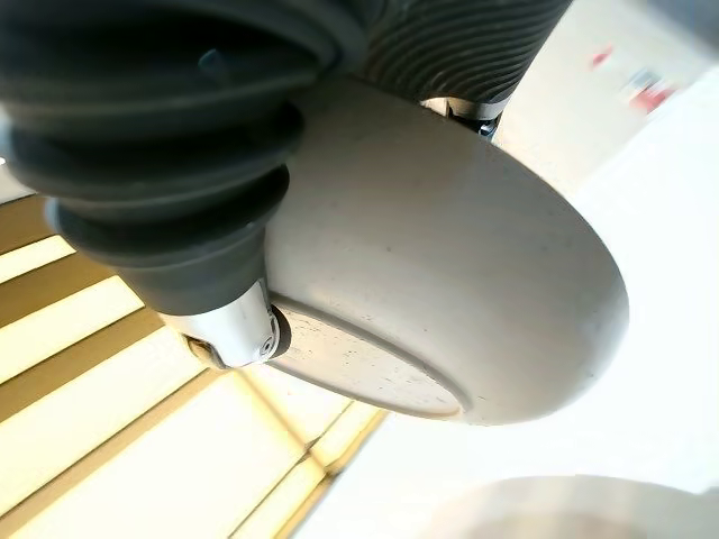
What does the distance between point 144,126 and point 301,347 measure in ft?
0.297

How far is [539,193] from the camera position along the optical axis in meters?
0.080

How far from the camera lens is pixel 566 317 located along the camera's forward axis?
0.092 meters

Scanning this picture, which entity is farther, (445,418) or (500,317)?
(445,418)

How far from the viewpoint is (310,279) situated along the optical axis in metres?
0.089

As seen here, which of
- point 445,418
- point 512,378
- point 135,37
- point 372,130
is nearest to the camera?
point 135,37

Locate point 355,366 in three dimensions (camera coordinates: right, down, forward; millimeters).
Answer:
(5, 29, 130)

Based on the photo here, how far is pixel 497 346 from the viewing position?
0.093 m

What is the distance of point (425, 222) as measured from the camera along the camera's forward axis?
7.9cm

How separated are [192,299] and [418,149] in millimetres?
60

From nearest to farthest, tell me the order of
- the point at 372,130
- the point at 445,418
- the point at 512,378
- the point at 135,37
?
the point at 135,37, the point at 372,130, the point at 512,378, the point at 445,418

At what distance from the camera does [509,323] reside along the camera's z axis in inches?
3.51

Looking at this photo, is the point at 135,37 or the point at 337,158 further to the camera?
the point at 337,158

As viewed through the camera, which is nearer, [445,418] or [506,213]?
[506,213]

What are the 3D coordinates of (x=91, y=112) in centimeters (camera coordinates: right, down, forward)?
(-3.2, -2.2, 4.5)

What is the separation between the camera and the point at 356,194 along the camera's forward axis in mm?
78

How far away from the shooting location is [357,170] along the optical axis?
76mm

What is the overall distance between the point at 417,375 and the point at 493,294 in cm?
3.6

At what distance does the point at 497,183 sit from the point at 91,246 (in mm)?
81

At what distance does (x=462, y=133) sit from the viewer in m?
0.075

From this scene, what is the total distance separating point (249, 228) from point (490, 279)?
56 mm

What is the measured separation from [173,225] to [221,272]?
0.055 feet

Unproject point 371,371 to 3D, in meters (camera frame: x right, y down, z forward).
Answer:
(0.010, 0.030, 0.125)
